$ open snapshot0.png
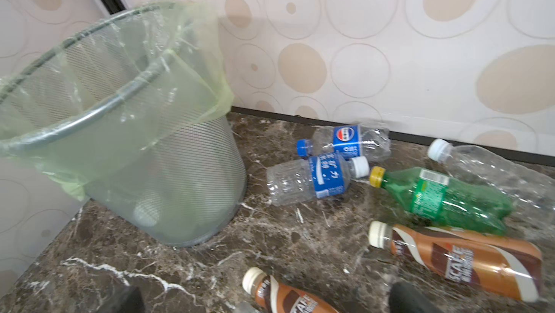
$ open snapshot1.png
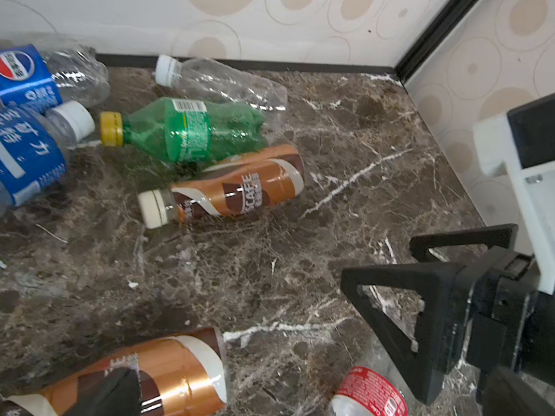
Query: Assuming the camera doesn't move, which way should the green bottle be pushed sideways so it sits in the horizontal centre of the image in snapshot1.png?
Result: Right
